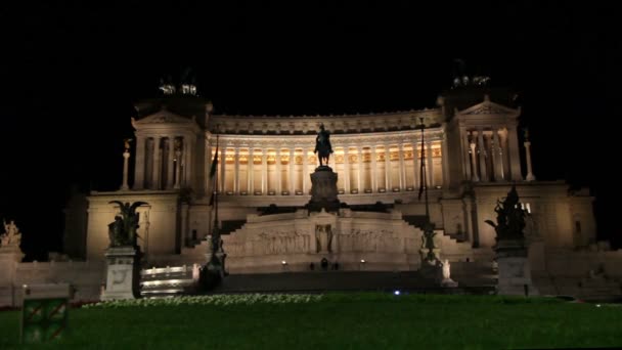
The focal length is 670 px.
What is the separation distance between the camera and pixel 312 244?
62.5 meters

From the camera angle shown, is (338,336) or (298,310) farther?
(298,310)

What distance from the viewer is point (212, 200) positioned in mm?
77188

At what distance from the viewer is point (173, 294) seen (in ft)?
137

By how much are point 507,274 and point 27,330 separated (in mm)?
28898

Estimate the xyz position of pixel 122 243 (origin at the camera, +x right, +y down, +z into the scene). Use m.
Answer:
(-10.85, 3.91, 38.66)

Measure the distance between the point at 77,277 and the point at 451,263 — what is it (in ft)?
102

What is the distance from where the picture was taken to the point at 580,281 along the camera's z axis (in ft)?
174

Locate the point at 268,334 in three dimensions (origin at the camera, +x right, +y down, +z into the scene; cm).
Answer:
(-109, 407, 1719)

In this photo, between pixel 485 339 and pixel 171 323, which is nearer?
pixel 485 339

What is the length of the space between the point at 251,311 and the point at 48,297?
1082 centimetres

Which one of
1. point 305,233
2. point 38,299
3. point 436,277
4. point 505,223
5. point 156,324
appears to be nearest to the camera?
point 38,299

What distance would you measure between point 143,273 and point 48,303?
39266mm

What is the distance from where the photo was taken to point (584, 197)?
252 ft

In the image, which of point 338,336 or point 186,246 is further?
point 186,246

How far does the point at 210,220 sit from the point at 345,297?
168 ft

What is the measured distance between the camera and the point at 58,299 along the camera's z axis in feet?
48.1

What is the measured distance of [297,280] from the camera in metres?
47.8

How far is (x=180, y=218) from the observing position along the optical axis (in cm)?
7844

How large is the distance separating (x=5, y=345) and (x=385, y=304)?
579 inches

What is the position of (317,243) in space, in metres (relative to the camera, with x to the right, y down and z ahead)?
(0.62, 6.31, 62.41)

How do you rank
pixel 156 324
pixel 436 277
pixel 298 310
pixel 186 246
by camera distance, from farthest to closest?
pixel 186 246
pixel 436 277
pixel 298 310
pixel 156 324

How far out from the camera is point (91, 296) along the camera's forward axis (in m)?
53.4
